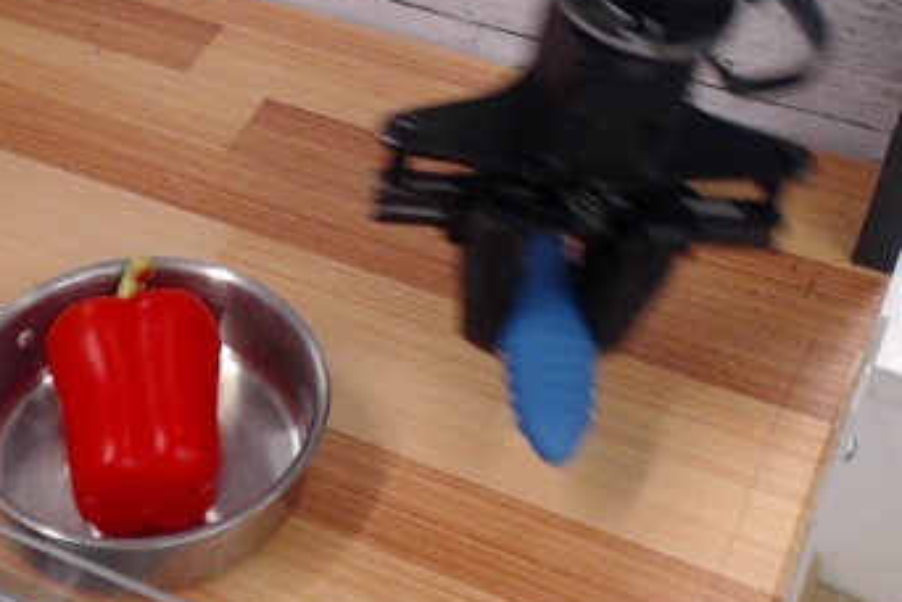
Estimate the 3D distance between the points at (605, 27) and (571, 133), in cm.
3.5
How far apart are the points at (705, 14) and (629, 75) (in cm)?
2.2
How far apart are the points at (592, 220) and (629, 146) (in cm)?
3.2
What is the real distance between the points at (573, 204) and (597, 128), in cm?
3.2
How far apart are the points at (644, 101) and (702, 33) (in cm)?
2.4
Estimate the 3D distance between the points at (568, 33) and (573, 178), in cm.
3.5
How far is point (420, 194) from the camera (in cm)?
39.9
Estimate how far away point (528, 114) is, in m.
0.393
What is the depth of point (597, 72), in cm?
36.0
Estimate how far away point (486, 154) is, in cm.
38.4
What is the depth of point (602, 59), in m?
0.357
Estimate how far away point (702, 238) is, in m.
0.406
